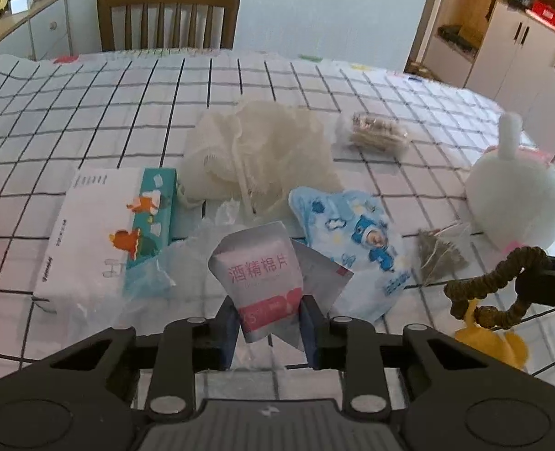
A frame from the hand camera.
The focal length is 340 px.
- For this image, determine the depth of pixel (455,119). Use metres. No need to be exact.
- It's roughly 0.44 metres from the lens.
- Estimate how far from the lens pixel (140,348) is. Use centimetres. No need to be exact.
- Pixel (140,348) sits about 8 centimetres away.
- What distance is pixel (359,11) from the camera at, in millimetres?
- Maybe 1034 millimetres.
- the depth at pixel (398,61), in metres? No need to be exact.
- About 1.22 metres from the camera.
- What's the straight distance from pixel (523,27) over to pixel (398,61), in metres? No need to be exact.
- I'd say 1.37 metres.
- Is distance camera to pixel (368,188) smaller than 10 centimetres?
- no
